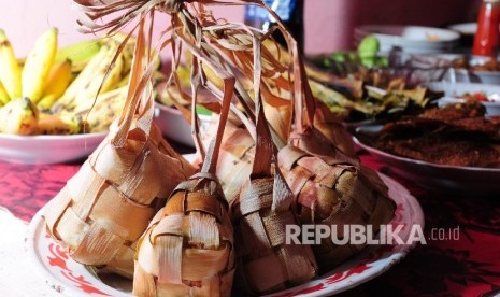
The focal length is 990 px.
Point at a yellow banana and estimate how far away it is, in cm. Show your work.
Position in the image: (39, 65)
Opposite edges: (28, 97), (52, 28)
Span in pixels = sqrt((52 - 28)^2 + (97 - 28)^2) = 73 px
Physical span ≈ 9.4 cm
Depth = focal length * physical span / span in pixels = 990 * 9.4 / 73 = 127.5 cm
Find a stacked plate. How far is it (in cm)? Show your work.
Position in the image: (410, 38)
Opposite edges: (354, 32), (458, 42)
Span in pixels = sqrt((458 - 354)^2 + (42 - 32)^2) = 104 px
Physical span ≈ 20.4 cm
Depth = focal length * physical span / span in pixels = 990 * 20.4 / 104 = 194.2 cm
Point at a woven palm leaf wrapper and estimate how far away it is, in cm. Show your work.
Position in the image: (118, 183)
Opposite edges: (86, 263), (142, 32)
Span in pixels = sqrt((142 - 86)^2 + (263 - 32)^2) = 238 px
Physical span ≈ 20.2 cm
Depth = focal length * physical span / span in pixels = 990 * 20.2 / 238 = 84.0 cm
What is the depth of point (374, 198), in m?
0.896
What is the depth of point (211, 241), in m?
0.799
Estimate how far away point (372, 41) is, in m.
1.827
